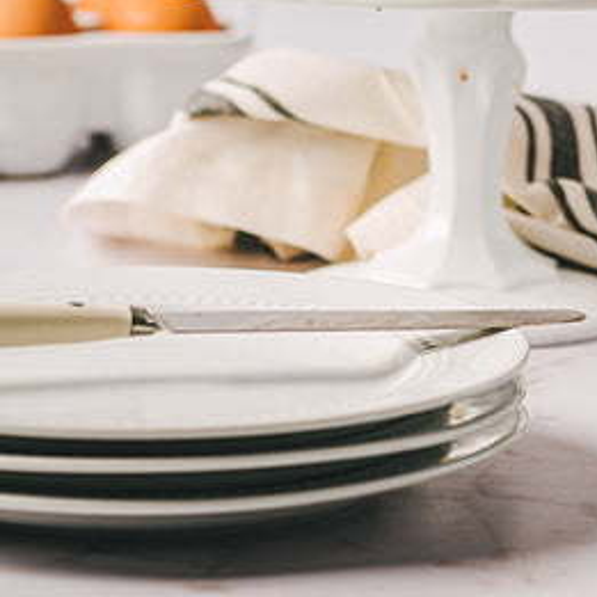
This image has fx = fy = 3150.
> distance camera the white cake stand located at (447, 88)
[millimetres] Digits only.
1029
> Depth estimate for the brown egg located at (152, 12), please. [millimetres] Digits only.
1309
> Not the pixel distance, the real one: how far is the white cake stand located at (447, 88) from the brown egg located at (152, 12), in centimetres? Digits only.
31.1
